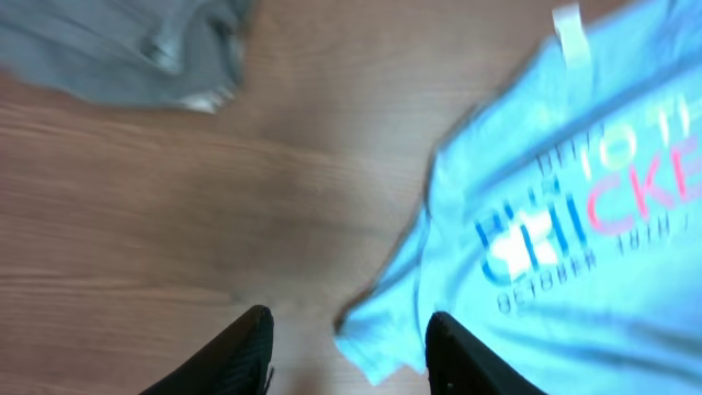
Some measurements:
> Report the depth value at the spot at (679,155). Round it. Write numbers in words.
Thirty-seven centimetres.
> If I'm looking through this camera, how far away is the spot at (630,234)? Round it. Write numbers in words.
Thirty-eight centimetres.
> Give me the depth of the spot at (103,279). Round it. Write numbers in words.
Thirty-seven centimetres.
> Please report the distance between the lens and the spot at (609,330). Round it. Write numbers in words.
Thirty-nine centimetres.
> Between the spot at (100,40) and the spot at (619,83), which is nearer the lens?
The spot at (100,40).
> Along the viewing direction, how far away is the spot at (148,353)? Round it. Write numbers in words.
Thirty-eight centimetres.
> I need the actual distance from the spot at (679,155) to the spot at (103,279), not the on-screen one. Round it. Write numbers in words.
Sixty-two centimetres.
